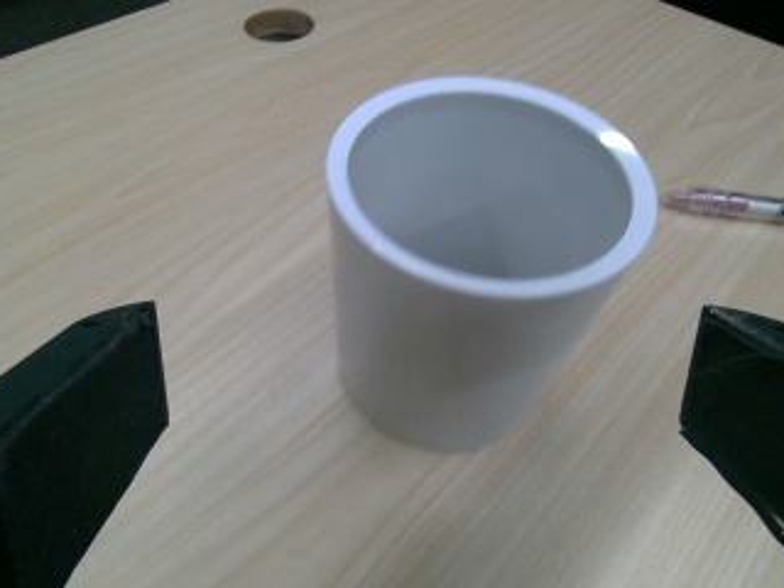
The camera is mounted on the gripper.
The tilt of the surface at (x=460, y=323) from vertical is 0 deg.
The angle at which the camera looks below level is 52 deg.
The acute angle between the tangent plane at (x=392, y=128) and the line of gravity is 4 deg.
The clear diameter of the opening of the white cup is 79 mm.
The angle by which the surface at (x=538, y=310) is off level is 88 deg.
